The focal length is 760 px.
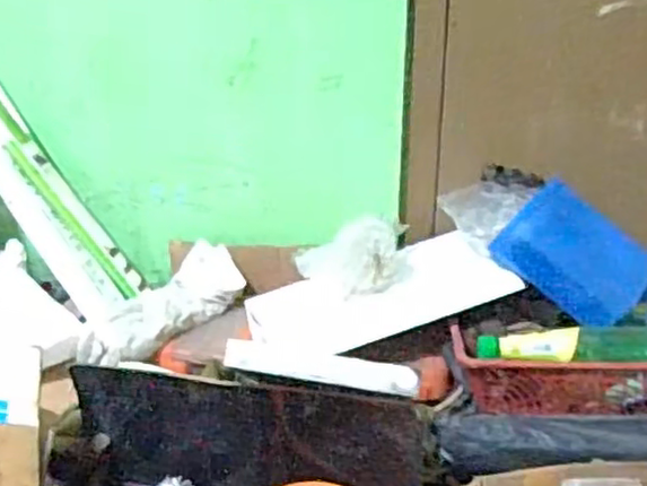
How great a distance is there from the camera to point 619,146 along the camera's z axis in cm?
107.8

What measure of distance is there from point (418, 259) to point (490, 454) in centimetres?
26.2

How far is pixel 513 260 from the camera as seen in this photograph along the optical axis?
101.5 cm

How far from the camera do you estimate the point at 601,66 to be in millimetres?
1037

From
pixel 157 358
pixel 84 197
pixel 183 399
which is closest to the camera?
pixel 183 399

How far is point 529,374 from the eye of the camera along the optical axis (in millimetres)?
961

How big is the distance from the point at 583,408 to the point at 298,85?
54.9cm

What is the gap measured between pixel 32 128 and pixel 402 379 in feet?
2.220

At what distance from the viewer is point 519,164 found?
110.7 centimetres

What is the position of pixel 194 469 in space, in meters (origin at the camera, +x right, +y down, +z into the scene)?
(-0.159, 0.280, 0.910)

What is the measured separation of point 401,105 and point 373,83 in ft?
0.169

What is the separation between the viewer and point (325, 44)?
40.80 inches

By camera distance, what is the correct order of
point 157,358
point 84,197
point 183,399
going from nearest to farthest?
point 183,399
point 157,358
point 84,197

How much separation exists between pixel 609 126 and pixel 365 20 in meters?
0.348

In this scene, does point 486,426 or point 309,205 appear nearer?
point 486,426

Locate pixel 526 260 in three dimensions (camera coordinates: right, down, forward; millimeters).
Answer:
(252, 25, 1010)

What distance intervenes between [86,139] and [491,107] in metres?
0.577

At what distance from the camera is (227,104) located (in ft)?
3.549

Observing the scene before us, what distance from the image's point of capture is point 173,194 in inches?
44.90

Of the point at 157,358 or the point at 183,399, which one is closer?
the point at 183,399

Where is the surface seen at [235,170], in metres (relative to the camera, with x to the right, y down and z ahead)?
(-0.132, -0.106, 1.118)

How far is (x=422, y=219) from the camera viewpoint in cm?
114.8

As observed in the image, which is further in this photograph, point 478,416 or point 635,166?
point 635,166
